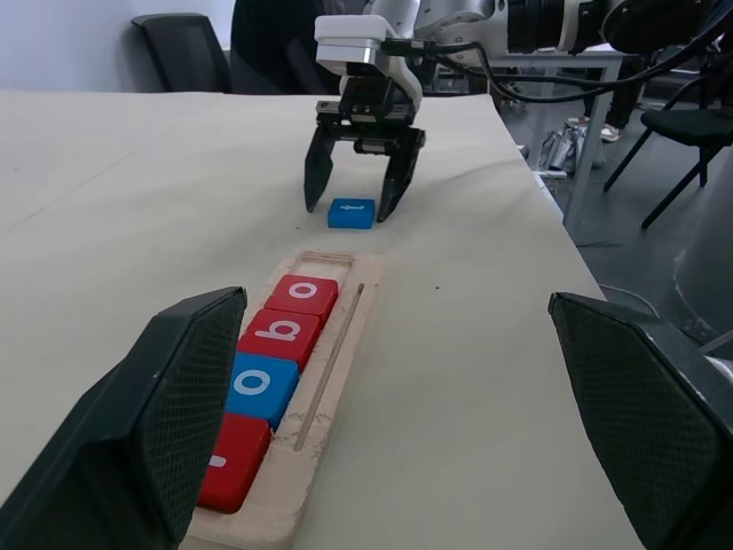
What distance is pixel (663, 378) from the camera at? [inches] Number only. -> 2.5
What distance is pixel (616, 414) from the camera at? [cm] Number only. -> 7.5
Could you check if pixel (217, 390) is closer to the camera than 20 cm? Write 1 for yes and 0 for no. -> 1
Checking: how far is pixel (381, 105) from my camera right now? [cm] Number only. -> 30.0
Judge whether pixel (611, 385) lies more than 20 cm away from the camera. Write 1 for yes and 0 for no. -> 0
